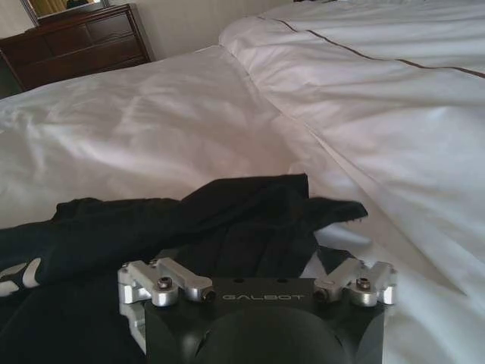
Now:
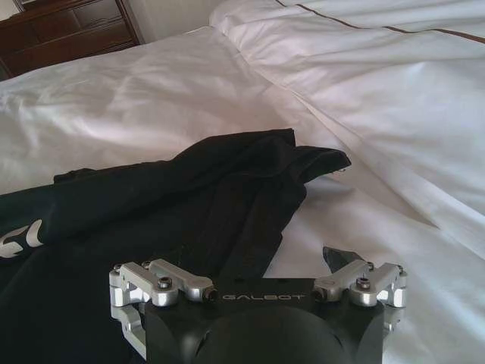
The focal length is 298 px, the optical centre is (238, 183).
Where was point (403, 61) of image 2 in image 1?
[421, 99]
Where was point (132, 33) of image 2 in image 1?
[143, 49]
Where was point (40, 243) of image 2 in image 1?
[37, 284]
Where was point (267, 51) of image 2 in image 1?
[278, 77]
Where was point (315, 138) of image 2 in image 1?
[328, 176]
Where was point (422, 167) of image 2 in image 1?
[446, 223]
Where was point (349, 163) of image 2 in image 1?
[366, 213]
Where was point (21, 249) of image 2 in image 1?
[17, 288]
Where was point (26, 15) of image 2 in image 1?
[40, 30]
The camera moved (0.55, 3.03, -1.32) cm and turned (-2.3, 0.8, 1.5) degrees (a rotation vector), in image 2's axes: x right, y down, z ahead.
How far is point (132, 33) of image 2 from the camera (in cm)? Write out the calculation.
Match in image 1: (143, 49)
Lens distortion: small
Corrected for the turn = (143, 49) rotated by (2.3, -0.8, -1.5) degrees = (133, 36)
Shift in y = 36 - 33 = 3 px, too small to triangulate
Depth ≈ 258.9 cm
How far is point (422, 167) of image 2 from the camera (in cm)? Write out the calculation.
Match in image 1: (446, 223)
Lens distortion: small
Corrected for the turn = (446, 223) rotated by (2.3, -0.8, -1.5) degrees = (440, 205)
Shift in y = 205 - 167 = 38 px
Pixels from centre = 205 - 183 = 22 px
Depth = (focal length × move down - pixels from centre × move ahead) / shift = (298 × 3.03 - 22 × (-1.32)) / 38 = (902.94 - (-29.04)) / 38 = 931.98 / 38 = 24.5 cm
